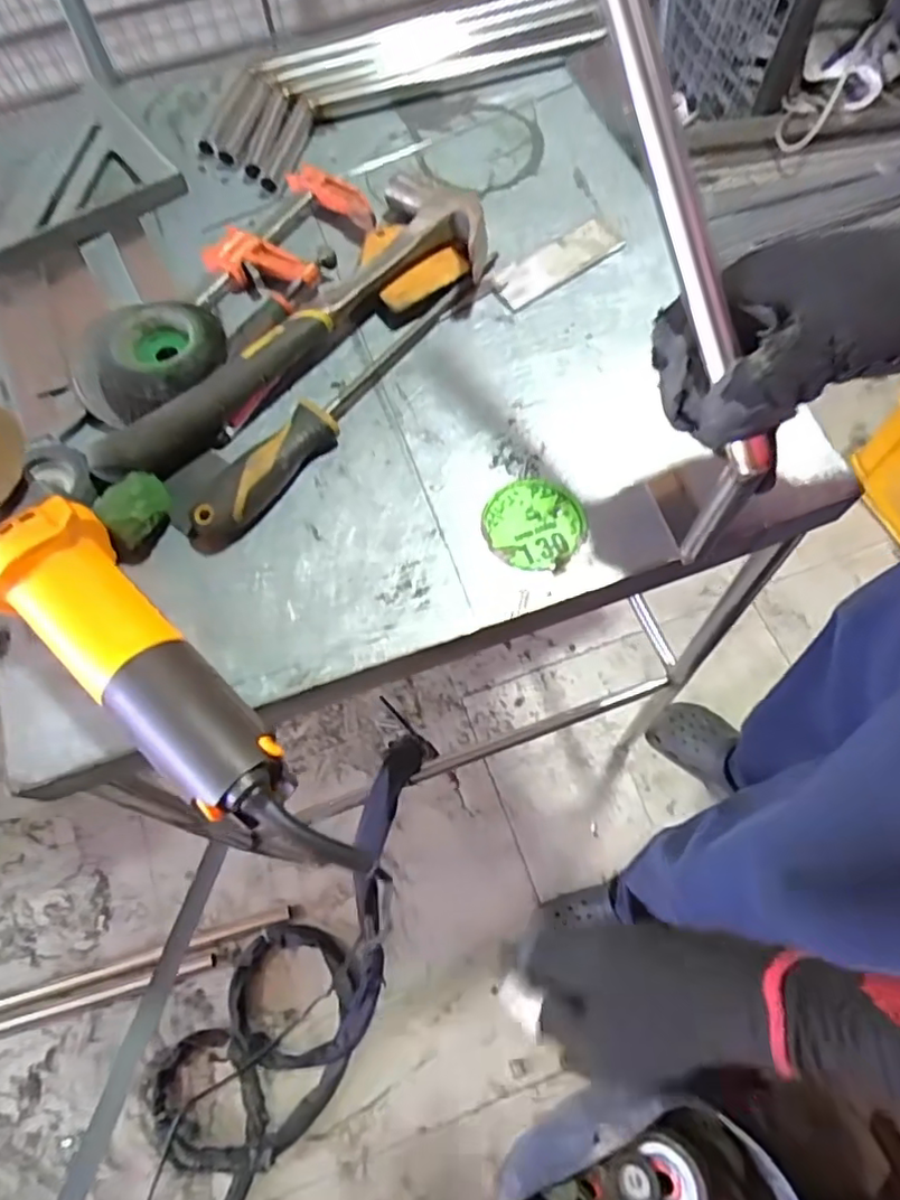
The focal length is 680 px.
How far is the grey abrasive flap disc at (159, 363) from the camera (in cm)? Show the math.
Endpoints: (77, 397), (215, 313)
True size ≈ 11.0 cm
Size in the image = √((215 − 77)² + (397 − 313)²) = 162 px
Depth = focal length × true size / size in the image = 680 × 11.0 / 162 = 46.2 cm
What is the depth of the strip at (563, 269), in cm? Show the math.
Endpoints: (498, 298), (612, 230)
True size ≈ 10.1 cm
Size in the image = √((612 − 498)² + (298 − 230)²) = 133 px
Depth = focal length × true size / size in the image = 680 × 10.1 / 133 = 51.6 cm
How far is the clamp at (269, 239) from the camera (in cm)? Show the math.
Endpoints: (208, 311), (352, 185)
True size ≈ 14.6 cm
Size in the image = √((352 − 208)² + (311 − 185)²) = 191 px
Depth = focal length × true size / size in the image = 680 × 14.6 / 191 = 52.0 cm
